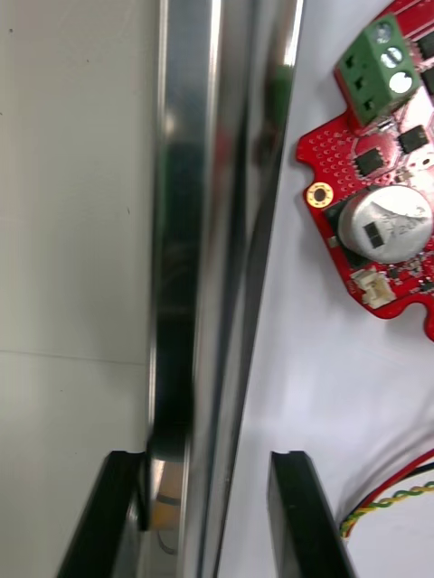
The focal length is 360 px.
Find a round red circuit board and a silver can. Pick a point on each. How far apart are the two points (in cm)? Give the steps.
Round red circuit board: pixel (338, 150), depth ≈ 8.4 cm
Silver can: pixel (389, 225), depth ≈ 7.1 cm
Difference in the image plane ≈ 2.1 cm
Depth difference = 8.4 - 7.1 = 1.3 cm
Distance = sqrt(difference in the image plane^2 + depth difference^2) = sqrt(2.1^2 + 1.3^2) = 2.5 cm
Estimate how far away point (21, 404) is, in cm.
12.3
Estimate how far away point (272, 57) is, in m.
0.076
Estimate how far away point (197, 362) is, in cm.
7.5
